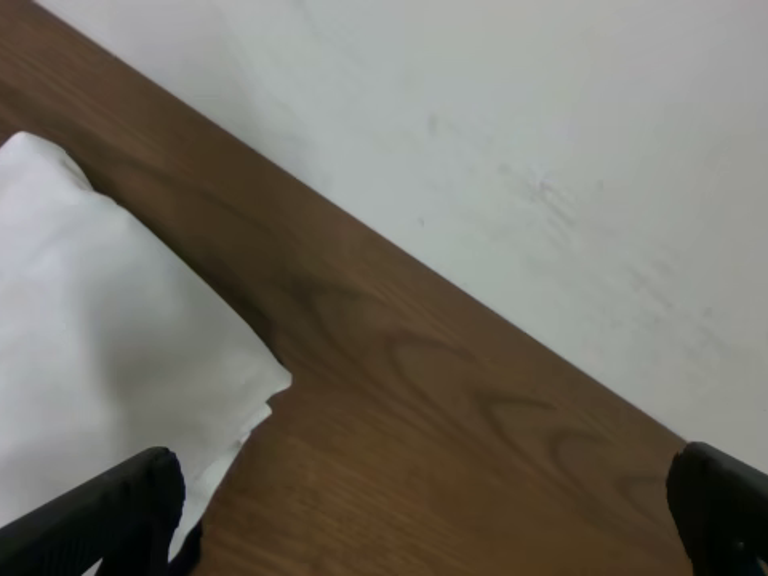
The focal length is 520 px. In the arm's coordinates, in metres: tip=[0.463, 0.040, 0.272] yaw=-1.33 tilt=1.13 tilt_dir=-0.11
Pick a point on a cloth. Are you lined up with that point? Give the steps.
Cloth: at (88, 359)
Where the gripper would land if lowered straight down: (126, 560)
Error right in the image ≈ -0.054 m
Error up in the image ≈ 0.078 m
Image right, in the arm's axes = (cos(yaw), sin(yaw)) = (cos(-1.33), sin(-1.33)) = (0.238, -0.971)
Image up, in the arm's axes = (-sin(yaw), cos(yaw)) = (0.971, 0.238)
Move = error right × image right + error up × image up = -0.054 × (0.238, -0.971) + 0.078 × (0.971, 0.238) = (0.063, 0.071) m
Goal = tip + move = (0.463, 0.040) + (0.063, 0.071) = (0.526, 0.111) m
Length of the move = √(0.063² + 0.071²) = 0.095 m
Lined up (within 0.02 m)? 0.095 ≥ 0.02, so no
